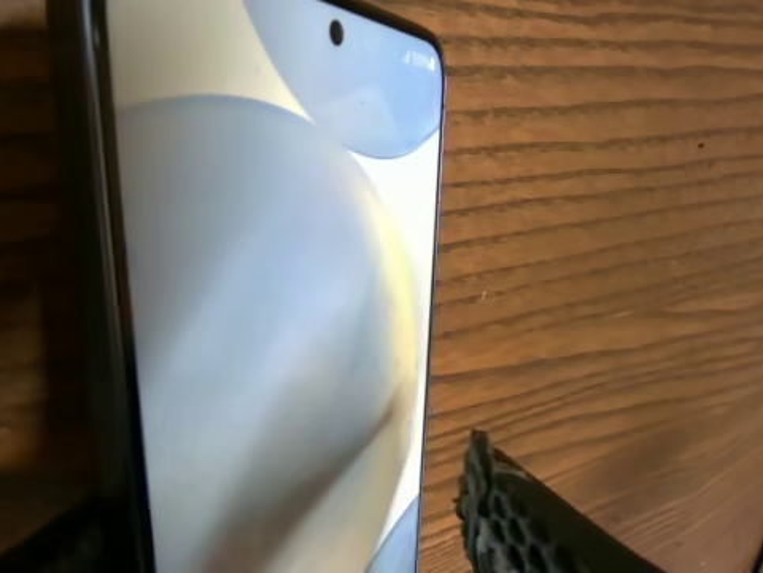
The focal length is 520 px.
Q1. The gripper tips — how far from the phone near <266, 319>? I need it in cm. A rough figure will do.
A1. ~3cm

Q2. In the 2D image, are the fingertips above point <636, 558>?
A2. yes

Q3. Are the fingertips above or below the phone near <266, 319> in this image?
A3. below

